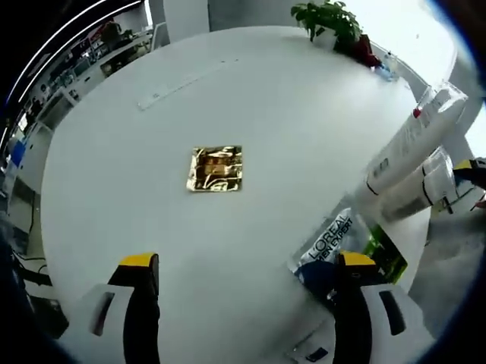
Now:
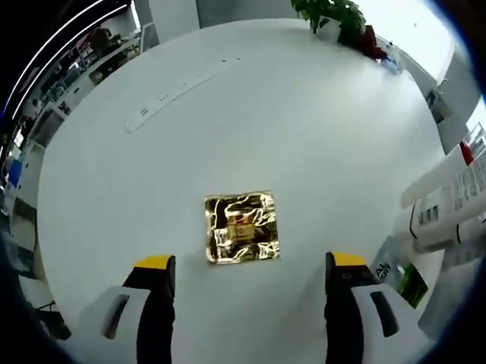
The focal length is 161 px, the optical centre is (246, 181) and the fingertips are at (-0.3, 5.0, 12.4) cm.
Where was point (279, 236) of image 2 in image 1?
[243, 174]
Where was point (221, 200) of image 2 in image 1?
[204, 149]
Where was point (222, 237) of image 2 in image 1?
[201, 173]
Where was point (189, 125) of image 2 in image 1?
[189, 105]
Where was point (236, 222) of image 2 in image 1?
[212, 163]
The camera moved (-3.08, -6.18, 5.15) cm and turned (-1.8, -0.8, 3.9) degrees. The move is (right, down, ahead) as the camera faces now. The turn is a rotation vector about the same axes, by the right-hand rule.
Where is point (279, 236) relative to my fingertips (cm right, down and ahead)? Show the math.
In image 1: (243, 174)
Lens distortion: small
With the camera's turn undone = (243, 174) rotated by (1.8, 0.8, -3.9) degrees = (245, 169)
Parallax in y = 169 - 236 = -67 px
Pixels from centre = 169 - 181 = -12 px
Depth = (focal length * move down - pixels from centre * move ahead) / parallax = (161 * (-6.18) - (-12) * 5.15) / (-67) = (-994.98 - (-61.8)) / (-67) = -933.18 / (-67) = 13.9 cm
Right of the camera ≈ 3.0 cm
Down from the camera ≈ 5.0 cm
Offset = (right, down, depth) - fingertips = (3.0, 5.0, 13.9) - (-0.3, 5.0, 12.4) = (3.3, 0.0, 1.5) cm
If I closed now, would that point be between the fingertips? maybe
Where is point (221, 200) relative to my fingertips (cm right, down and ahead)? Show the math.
In image 1: (204, 149)
Lens distortion: small
With the camera's turn undone = (204, 149) rotated by (1.8, 0.8, -3.9) degrees = (204, 147)
Parallax in y = 147 - 200 = -53 px
Pixels from centre = 147 - 181 = -34 px
Depth = (focal length * move down - pixels from centre * move ahead) / parallax = (161 * (-6.18) - (-34) * 5.15) / (-53) = (-994.98 - (-175.1)) / (-53) = -819.88 / (-53) = 15.5 cm
Right of the camera = (x - centre x) * depth / focal length = (221 - 246) * 15.5 / 161 = -2.4 cm
Down from the camera = (y - centre y) * depth / focal length = (200 - 181) * 15.5 / 161 = 1.8 cm
Offset = (right, down, depth) - fingertips = (-2.4, 1.8, 15.5) - (-0.3, 5.0, 12.4) = (-2.1, -3.2, 3.1) cm
If I closed now, would that point be between the fingertips? no
